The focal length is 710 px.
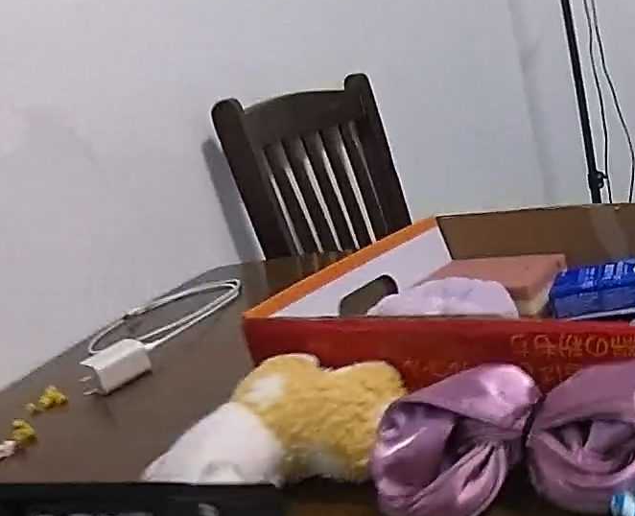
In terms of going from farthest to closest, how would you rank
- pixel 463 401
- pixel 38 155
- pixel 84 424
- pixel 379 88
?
pixel 379 88, pixel 38 155, pixel 84 424, pixel 463 401

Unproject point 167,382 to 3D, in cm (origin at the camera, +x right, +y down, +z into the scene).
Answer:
(-12.7, 9.8, 58.6)

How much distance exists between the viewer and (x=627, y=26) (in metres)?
1.73

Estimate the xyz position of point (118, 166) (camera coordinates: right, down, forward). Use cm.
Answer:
(-26.9, -13.2, 93.5)

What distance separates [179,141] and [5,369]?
15.92 inches

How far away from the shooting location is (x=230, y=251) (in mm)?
1086

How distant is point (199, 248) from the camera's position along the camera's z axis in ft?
3.40

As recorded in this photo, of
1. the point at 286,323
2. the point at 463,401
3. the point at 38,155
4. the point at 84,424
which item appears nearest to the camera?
the point at 463,401

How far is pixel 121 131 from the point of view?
3.088ft

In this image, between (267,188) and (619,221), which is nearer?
(619,221)

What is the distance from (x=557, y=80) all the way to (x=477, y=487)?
6.060ft

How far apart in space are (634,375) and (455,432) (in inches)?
2.94

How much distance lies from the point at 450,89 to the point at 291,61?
550 mm

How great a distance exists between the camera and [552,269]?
1.592ft

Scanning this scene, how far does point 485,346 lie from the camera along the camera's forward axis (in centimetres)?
30.7

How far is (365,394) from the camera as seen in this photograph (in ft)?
1.03

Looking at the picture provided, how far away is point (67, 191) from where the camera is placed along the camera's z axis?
0.87 meters

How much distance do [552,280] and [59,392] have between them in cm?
45.1

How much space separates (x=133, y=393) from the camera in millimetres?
592

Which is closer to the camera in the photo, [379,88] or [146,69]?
[146,69]

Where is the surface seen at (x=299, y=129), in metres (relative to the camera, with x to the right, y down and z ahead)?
(-0.035, -0.211, 1.158)

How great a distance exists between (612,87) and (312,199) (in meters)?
1.08

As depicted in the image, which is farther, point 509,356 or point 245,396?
point 245,396
